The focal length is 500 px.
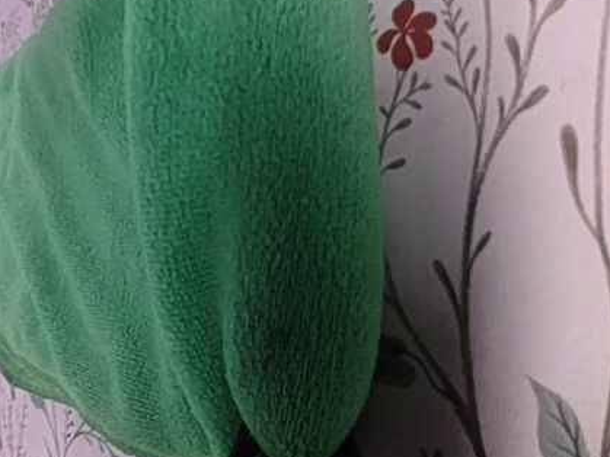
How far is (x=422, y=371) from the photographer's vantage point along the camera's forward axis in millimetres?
90

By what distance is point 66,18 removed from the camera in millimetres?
126

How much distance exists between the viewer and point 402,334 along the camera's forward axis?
0.306 ft

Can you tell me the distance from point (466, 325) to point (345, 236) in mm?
28

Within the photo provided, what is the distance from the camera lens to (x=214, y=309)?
3.25 inches

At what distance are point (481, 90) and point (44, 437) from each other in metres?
0.236

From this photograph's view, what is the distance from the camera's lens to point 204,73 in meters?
0.081

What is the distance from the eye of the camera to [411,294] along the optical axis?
92 millimetres

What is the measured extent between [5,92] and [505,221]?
0.698ft

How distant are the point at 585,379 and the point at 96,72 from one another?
136 mm

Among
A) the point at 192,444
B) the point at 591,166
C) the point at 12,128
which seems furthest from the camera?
the point at 12,128

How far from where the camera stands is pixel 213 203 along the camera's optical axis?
0.268 feet

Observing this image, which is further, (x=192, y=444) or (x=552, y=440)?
(x=192, y=444)

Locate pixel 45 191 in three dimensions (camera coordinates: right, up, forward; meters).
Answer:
(-0.090, 0.011, 0.156)

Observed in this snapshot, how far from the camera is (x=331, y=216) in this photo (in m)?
0.081

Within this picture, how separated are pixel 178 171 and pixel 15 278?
140 millimetres

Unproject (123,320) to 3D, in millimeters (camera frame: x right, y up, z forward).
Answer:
(-48, -25, 125)

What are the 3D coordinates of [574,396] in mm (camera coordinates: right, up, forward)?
(45, -29, 72)

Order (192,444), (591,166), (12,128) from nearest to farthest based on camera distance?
(591,166), (192,444), (12,128)

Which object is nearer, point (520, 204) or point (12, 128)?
point (520, 204)

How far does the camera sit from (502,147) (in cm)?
8.2

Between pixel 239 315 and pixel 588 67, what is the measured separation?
0.072 m

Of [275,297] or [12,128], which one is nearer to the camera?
[275,297]
